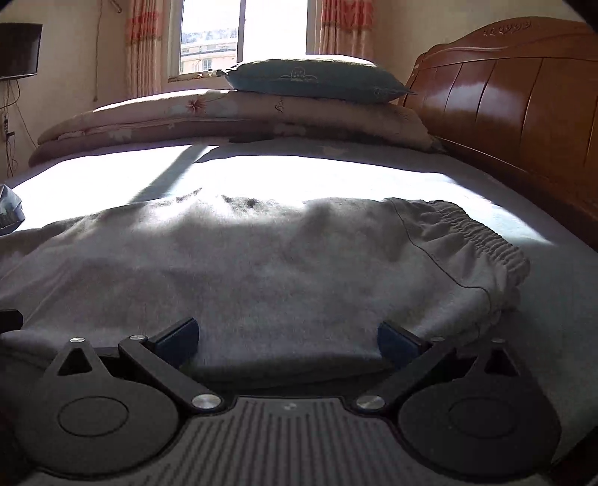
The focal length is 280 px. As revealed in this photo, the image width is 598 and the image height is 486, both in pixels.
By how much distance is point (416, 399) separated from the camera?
54 mm

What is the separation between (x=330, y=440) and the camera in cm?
4.6

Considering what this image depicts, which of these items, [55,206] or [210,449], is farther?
[55,206]

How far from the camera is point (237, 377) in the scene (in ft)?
0.439

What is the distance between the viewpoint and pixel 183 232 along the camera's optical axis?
26.1 centimetres

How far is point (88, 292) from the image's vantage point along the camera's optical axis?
18.3 cm

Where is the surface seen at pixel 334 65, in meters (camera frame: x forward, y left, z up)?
(0.834, -0.166, 0.697)

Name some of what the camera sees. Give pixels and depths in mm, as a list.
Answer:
- bed (299, 172): 494 mm
- grey trousers (262, 269): 212 mm

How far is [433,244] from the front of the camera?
0.740 feet

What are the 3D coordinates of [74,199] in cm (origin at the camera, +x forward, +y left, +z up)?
(38.5, 38.6, 10.2)

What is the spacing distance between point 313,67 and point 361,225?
0.868 meters

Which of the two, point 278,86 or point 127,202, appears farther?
point 278,86

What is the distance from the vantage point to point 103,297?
180 mm

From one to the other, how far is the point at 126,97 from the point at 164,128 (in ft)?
6.295

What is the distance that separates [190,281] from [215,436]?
16.4 cm

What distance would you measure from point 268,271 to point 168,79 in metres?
2.856

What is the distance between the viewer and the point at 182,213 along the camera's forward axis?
298 millimetres

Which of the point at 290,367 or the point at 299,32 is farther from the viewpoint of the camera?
the point at 299,32
